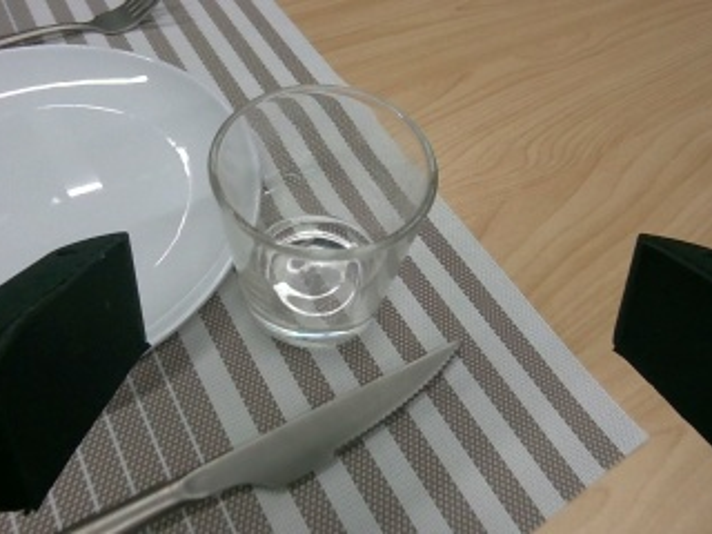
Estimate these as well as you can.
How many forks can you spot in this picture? Just one fork
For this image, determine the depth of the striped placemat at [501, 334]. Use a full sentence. The image puts the striped placemat at [501, 334] at a depth of 0.226 m.
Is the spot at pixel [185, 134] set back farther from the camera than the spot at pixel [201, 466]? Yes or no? Yes
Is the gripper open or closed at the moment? The gripper is open, with its two dark fingers spread well apart.
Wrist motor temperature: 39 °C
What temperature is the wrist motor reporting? 39 °C
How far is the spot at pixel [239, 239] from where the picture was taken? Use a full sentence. Measured from the camera, the spot at pixel [239, 239] is 0.153 m away.
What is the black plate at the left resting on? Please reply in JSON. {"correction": "the plate is white, not black", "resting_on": "a striped placemat"}
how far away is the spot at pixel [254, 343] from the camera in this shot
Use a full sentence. The spot at pixel [254, 343] has a depth from the camera of 0.209 m.
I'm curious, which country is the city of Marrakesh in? Marrakesh is in Morocco.
